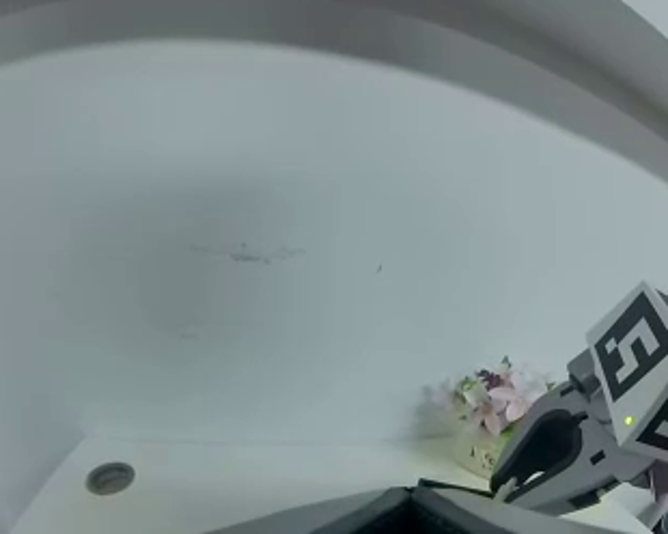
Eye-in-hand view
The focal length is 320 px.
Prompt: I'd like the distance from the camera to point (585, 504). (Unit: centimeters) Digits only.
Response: 14

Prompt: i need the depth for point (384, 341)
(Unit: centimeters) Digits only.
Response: 46

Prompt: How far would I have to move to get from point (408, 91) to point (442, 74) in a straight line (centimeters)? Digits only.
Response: 6

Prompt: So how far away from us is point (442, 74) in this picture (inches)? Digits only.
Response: 17

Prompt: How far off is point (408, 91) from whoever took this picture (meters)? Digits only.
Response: 0.43

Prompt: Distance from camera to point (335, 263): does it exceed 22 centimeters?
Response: Yes.

